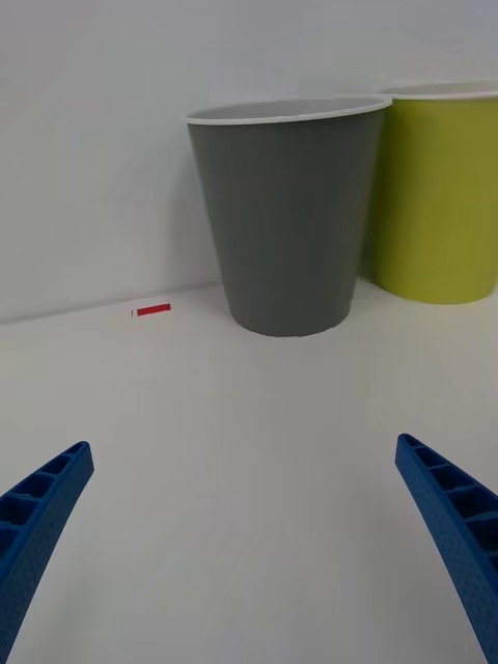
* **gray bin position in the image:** <285, 229>
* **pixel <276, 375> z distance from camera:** 41.3 centimeters
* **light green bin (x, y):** <440, 196>
